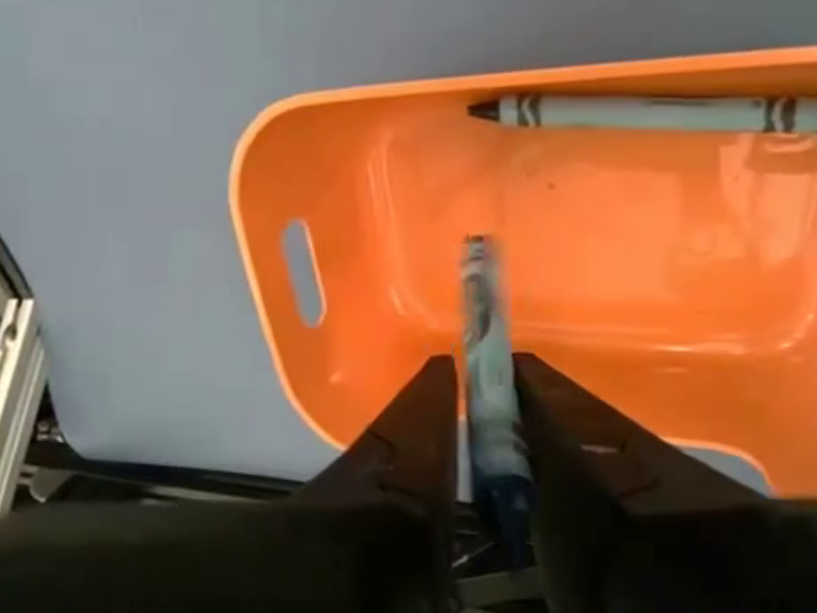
How should the TCP move, along its own three axes, to reach the orange tray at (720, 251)? (Unit: millimetres)
It's 71 mm right, 10 mm up and 59 mm forward.

Moving forward 30 mm along where it's aimed, does the hand stay short of the blue-grey crayon at (784, 114)?
Yep.

Where does the blue-grey crayon at (784, 114) lie vertically with respect to the gripper's line of approach, according to the wrist camera? (Unit: millimetres)
You need 48 mm up.

Is the blue-grey crayon at (784, 114) leftward or rightward of the gripper?
From what I can see, right.

